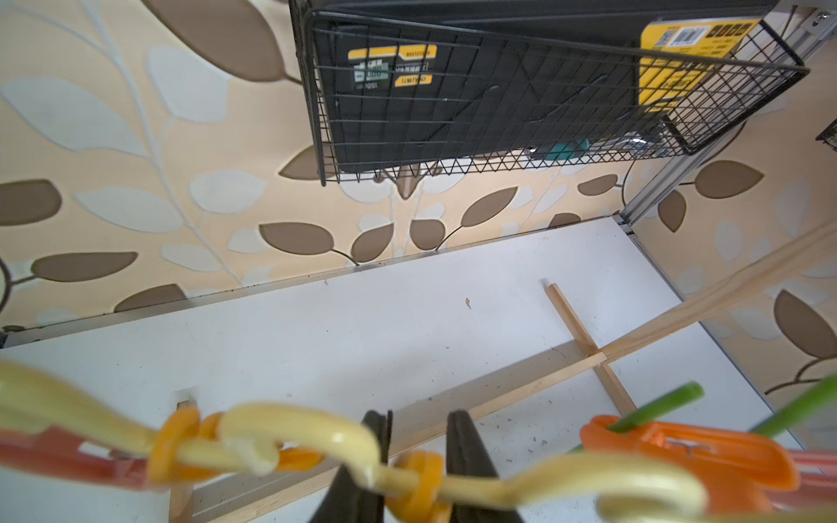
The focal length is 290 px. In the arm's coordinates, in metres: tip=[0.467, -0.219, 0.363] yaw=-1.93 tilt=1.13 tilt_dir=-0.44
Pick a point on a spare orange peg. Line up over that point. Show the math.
Spare orange peg: pixel (430, 506)
Going straight down, the gripper lands at: (375, 480)
Error right in the image ≈ 0.000 m
Error up in the image ≈ -0.019 m
Image right, in the arm's axes = (cos(yaw), sin(yaw)) = (cos(-1.93), sin(-1.93)) = (-0.352, -0.936)
Image up, in the arm's axes = (-sin(yaw), cos(yaw)) = (0.936, -0.352)
Move = error right · image right + error up · image up = 0.000 · (-0.352, -0.936) + (-0.019) · (0.936, -0.352) = (-0.018, 0.007) m
New position = tip + move = (0.467, -0.219) + (-0.018, 0.007) = (0.449, -0.212) m
Distance to move = √((-0.018)² + 0.007²) = 0.019 m
Lined up before moving (within 0.02 m)? 0.019 < 0.02, so yes
